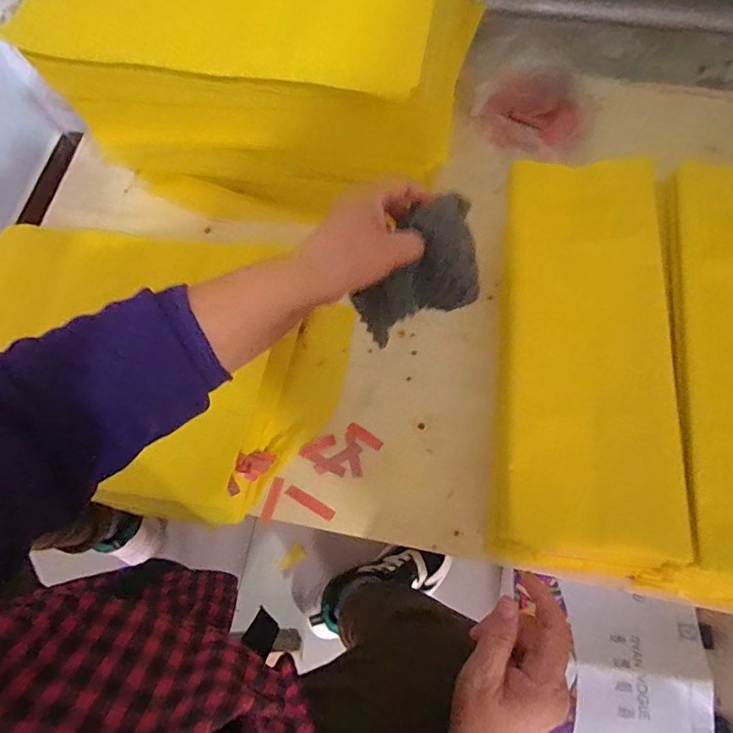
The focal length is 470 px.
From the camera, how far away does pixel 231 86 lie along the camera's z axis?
0.406 meters

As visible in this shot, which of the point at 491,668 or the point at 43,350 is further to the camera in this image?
the point at 491,668

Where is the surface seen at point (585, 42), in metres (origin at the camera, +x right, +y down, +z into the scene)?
(0.305, -0.450, 0.648)

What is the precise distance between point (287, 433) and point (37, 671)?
27.9 centimetres

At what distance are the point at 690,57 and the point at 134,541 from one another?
1.144m

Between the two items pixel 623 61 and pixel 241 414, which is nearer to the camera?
pixel 241 414

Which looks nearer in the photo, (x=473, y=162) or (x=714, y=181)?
(x=714, y=181)

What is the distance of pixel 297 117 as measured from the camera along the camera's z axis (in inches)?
17.09

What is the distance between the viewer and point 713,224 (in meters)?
0.410

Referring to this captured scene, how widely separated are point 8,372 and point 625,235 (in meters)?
0.482

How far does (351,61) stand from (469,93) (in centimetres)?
23.3

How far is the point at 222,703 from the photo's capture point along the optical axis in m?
0.231

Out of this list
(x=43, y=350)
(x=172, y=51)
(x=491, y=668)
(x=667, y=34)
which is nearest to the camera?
(x=43, y=350)

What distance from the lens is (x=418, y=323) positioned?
0.517 m

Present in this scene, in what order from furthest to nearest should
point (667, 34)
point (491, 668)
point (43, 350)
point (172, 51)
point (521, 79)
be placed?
point (667, 34)
point (521, 79)
point (172, 51)
point (491, 668)
point (43, 350)

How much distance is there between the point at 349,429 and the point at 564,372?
21.4 centimetres

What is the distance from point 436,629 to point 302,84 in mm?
505

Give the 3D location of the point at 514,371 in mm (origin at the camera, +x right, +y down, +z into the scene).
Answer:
(128, 4, 402)

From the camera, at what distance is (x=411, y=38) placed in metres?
0.379

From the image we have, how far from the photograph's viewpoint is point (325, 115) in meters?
0.425

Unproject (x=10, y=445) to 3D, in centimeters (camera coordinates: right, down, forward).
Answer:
(-19.9, 4.4, 26.1)

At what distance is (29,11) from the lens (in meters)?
0.397

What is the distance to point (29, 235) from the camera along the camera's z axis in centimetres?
51.4
